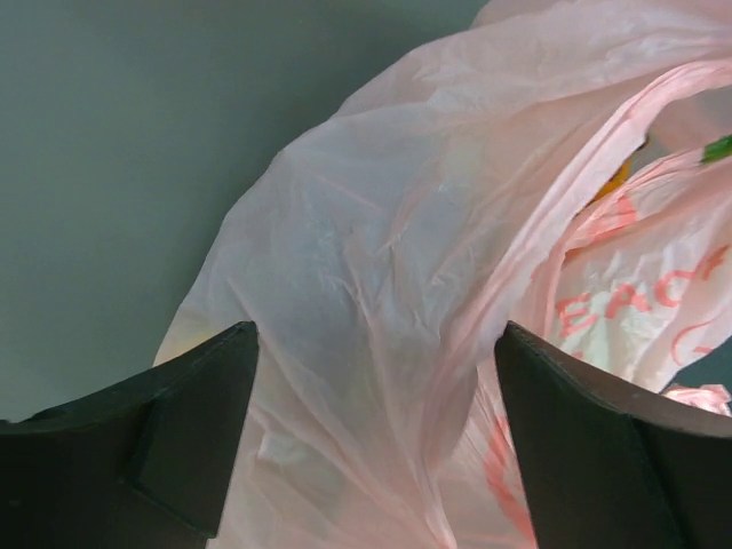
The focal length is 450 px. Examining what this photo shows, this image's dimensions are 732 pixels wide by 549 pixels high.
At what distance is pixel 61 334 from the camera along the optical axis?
26.4 centimetres

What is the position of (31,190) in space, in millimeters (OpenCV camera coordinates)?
(-192, -48, 250)

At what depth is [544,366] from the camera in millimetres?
108

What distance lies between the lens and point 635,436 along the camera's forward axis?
69 mm

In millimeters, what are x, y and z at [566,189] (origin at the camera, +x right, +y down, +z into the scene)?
(58, -25, 132)

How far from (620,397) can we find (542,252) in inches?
2.13

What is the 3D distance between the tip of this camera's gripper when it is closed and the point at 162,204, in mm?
177

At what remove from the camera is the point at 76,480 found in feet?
0.200

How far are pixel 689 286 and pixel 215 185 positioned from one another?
0.243 meters

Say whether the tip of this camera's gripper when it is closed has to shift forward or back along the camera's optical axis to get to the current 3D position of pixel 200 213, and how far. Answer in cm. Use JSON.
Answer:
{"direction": "forward", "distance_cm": 11.5}

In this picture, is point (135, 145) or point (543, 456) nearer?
point (543, 456)

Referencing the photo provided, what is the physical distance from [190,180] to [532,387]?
8.87 inches

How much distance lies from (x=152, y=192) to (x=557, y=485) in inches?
9.93

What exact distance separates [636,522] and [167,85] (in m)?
0.282

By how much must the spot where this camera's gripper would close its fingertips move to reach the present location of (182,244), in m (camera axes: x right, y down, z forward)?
(-0.114, -0.037, 0.116)

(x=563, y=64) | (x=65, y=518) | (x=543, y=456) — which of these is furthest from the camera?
(x=563, y=64)

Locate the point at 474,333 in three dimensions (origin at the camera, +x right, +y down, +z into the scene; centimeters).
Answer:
(3.1, 1.8, 13.7)

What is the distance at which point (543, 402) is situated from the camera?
0.103 m

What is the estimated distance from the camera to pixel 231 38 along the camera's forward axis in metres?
0.252

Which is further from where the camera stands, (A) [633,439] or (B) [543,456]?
(B) [543,456]

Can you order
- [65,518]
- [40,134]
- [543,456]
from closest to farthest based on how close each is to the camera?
1. [65,518]
2. [543,456]
3. [40,134]

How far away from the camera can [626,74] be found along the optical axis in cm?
13.8

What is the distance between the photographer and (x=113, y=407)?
7.7 centimetres

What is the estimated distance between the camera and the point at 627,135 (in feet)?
0.428

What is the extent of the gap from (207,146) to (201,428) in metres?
0.200

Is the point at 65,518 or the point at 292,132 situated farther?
the point at 292,132

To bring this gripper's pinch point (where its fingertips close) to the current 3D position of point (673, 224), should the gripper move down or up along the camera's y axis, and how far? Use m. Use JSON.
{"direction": "up", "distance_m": 0.039}
